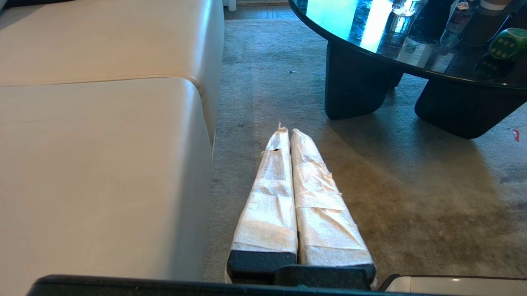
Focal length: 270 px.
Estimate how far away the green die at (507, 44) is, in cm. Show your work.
True span ≈ 6.1 cm
Edges: (507, 28), (507, 59)
Apparent span = 59 - 28 = 31 px
Depth = focal length × true span / apparent span = 270 × 6.1 / 31 = 53.1 cm
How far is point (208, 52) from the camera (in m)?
0.679
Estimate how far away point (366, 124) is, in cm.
105.6
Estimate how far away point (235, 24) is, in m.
1.615
